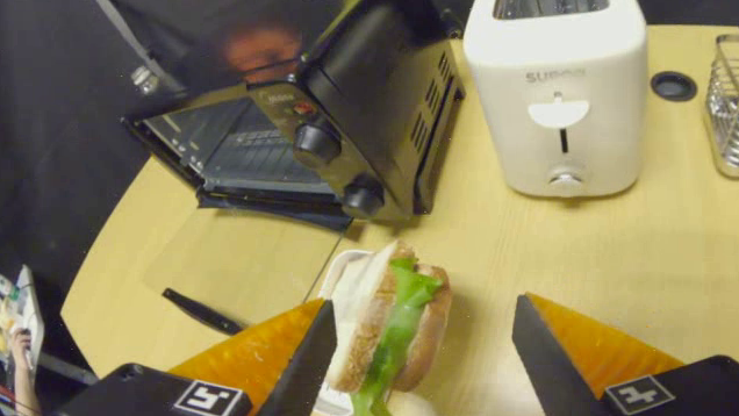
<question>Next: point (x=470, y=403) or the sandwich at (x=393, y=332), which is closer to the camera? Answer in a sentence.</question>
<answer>Comparing point (x=470, y=403) with the sandwich at (x=393, y=332), the nearer to the camera is the sandwich at (x=393, y=332).</answer>
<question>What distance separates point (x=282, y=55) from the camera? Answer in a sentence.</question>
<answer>Seen from the camera, point (x=282, y=55) lies at a depth of 22.9 centimetres.</answer>
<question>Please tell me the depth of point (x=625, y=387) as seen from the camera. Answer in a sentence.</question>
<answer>In this image, the depth of point (x=625, y=387) is roughly 6.6 centimetres.</answer>
